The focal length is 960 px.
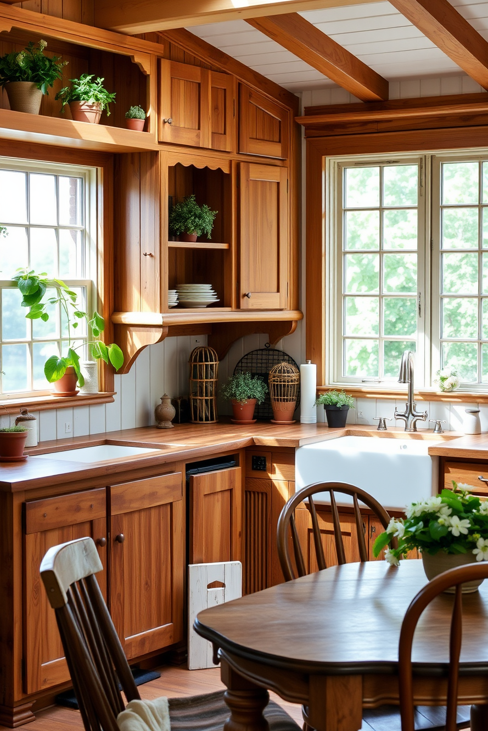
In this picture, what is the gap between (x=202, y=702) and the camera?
260cm

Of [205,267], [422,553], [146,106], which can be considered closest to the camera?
[422,553]

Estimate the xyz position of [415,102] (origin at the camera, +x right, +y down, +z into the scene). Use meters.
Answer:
(0.89, -1.37, 4.98)

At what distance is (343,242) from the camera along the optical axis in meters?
5.32

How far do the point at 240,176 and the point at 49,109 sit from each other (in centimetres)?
106

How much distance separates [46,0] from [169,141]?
2.73 ft

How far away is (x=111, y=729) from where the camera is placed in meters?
2.12

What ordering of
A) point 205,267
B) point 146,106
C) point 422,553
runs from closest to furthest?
point 422,553 < point 146,106 < point 205,267

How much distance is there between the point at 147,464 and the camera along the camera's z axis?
13.4ft

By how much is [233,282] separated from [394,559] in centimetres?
247

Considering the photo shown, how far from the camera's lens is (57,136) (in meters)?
4.03

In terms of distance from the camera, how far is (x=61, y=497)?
12.1 feet

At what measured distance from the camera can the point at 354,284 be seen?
17.5 ft

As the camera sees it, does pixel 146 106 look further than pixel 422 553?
Yes

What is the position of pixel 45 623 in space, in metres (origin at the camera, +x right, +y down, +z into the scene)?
(-0.75, 0.98, 3.66)

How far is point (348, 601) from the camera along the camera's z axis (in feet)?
8.27

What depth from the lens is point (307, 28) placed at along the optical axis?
14.1 feet

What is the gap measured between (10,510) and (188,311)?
5.00 feet

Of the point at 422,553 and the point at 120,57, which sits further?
the point at 120,57

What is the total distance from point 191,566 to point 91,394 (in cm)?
98

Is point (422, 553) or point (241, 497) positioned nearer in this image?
point (422, 553)

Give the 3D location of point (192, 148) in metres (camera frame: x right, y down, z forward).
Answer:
(-0.25, -1.06, 4.68)

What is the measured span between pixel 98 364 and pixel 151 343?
31 cm
